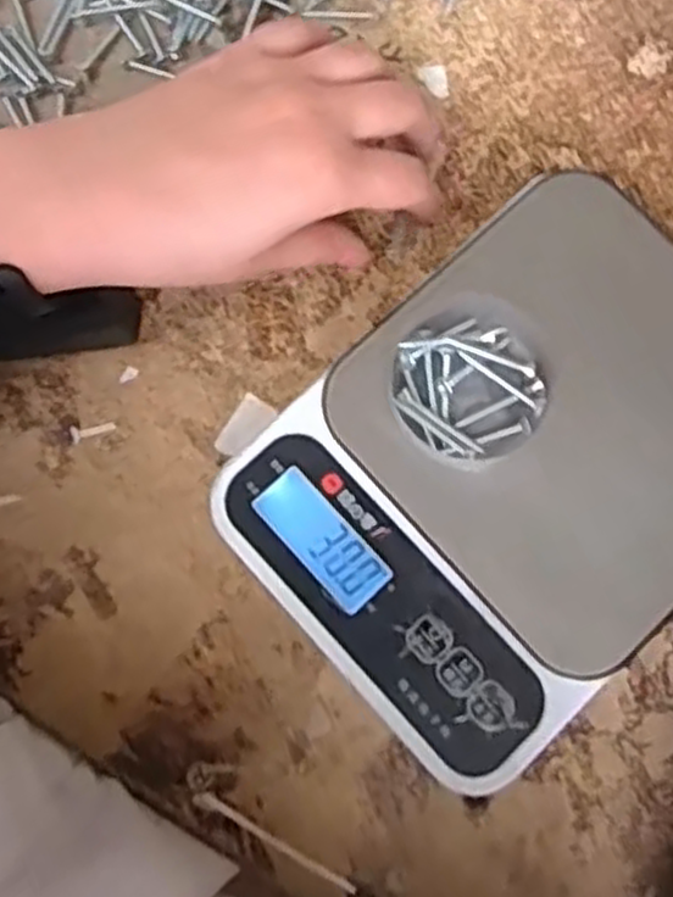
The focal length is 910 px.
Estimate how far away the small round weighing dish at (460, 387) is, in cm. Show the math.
Opposite edges: (390, 389), (548, 389)
Actual size ≈ 5.5 cm
Size in pixels = 548 - 390 = 158 px
Distance from the camera = focal length * actual size / size in pixels = 910 * 5.5 / 158 = 31.7 cm
